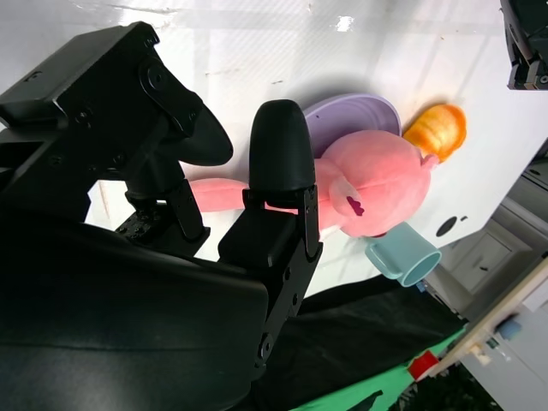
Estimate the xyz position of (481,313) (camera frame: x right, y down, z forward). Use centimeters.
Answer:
(126.6, 65.3, 206.2)

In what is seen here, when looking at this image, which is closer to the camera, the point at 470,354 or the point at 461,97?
the point at 461,97

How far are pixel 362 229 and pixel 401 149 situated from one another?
0.08 meters

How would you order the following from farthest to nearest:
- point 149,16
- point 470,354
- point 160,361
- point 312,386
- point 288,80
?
point 470,354
point 312,386
point 288,80
point 149,16
point 160,361

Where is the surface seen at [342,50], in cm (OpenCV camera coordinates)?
(6.0, -14.4, 30.7)

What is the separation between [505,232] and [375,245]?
183.0 centimetres

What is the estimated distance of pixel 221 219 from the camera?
35.6 centimetres

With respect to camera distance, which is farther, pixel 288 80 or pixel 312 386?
pixel 312 386

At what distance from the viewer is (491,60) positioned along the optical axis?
0.42 metres

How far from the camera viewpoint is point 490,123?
0.52 m

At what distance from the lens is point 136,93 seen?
3.16 inches

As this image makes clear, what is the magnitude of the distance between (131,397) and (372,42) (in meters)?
0.34

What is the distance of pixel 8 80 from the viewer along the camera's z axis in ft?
0.65

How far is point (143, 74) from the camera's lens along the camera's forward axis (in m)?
0.08

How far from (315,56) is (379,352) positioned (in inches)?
34.46

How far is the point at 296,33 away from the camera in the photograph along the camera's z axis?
0.902ft

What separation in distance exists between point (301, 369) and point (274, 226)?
2.696ft

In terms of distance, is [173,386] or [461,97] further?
[461,97]

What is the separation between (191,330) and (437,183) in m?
0.57

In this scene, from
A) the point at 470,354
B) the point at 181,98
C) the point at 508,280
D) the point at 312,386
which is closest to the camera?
the point at 181,98

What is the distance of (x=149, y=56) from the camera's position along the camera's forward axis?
0.271ft

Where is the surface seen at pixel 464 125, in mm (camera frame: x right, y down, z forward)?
(228, -100, 407)

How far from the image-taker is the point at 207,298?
0.07 m
